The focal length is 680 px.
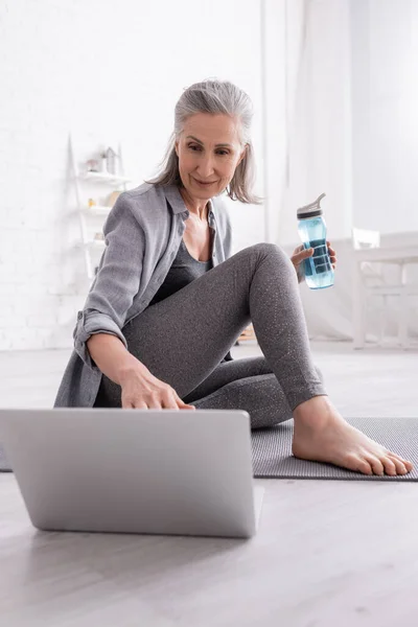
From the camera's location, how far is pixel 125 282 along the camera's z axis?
1078mm

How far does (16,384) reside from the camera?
2.37m

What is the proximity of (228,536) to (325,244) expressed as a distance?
2.43 ft

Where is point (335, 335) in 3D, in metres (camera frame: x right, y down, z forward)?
(0.96, 0.17, 5.12)

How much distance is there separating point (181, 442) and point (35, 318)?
12.4 ft

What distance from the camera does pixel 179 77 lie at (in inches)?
203

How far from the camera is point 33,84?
4.37 metres

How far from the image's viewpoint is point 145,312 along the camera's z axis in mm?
1209

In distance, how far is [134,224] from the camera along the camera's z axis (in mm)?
1131

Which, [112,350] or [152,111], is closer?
[112,350]

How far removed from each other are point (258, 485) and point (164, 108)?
4.46 m

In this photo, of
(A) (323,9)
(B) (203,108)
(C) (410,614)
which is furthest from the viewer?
(A) (323,9)

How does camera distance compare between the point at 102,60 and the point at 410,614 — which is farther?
the point at 102,60

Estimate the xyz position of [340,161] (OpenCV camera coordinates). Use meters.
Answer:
(1.02, -1.18, 5.26)

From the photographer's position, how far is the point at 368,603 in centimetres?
60

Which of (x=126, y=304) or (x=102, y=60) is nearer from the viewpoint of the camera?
(x=126, y=304)

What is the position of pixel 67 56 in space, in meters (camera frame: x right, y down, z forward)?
(-0.95, -1.72, 4.52)

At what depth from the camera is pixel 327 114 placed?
535 cm

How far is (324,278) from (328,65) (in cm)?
445

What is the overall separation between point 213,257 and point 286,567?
76cm

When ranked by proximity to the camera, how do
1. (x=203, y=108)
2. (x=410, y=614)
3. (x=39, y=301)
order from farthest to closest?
(x=39, y=301) → (x=203, y=108) → (x=410, y=614)

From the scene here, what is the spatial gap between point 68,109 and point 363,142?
86.4 inches

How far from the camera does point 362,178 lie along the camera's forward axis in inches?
201
